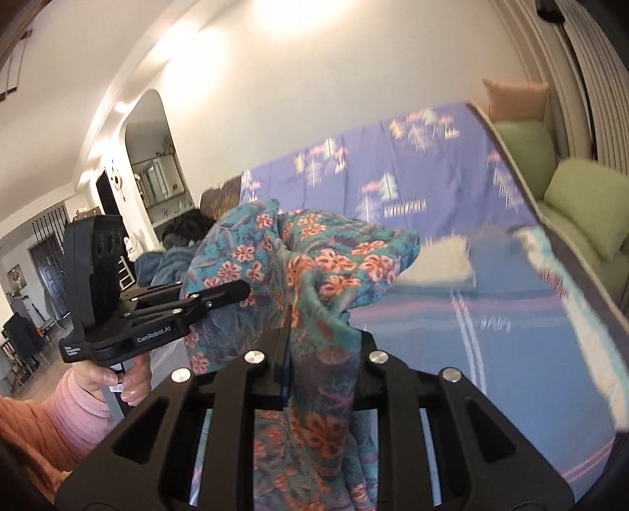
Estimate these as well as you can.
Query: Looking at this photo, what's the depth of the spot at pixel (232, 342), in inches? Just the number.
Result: 7.1
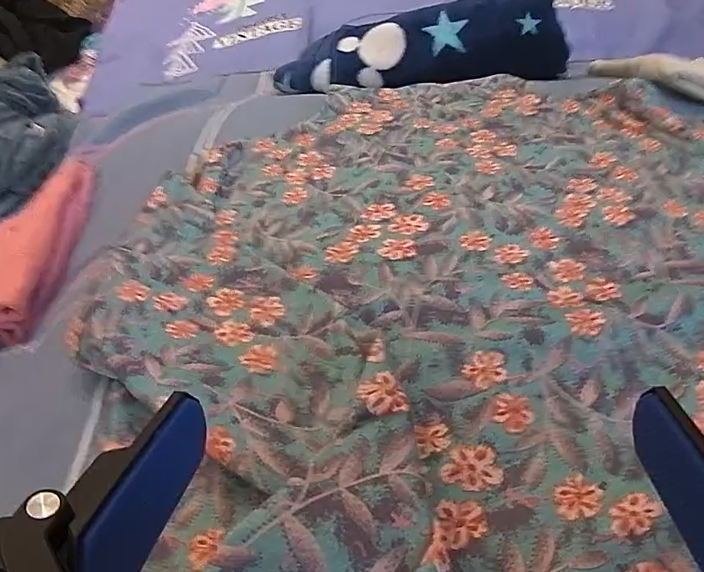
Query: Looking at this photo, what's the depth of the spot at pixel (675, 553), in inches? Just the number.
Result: 5.3
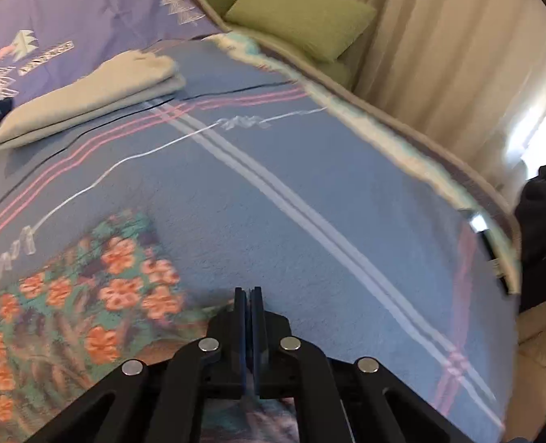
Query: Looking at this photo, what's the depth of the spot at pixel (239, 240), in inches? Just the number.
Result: 5.7
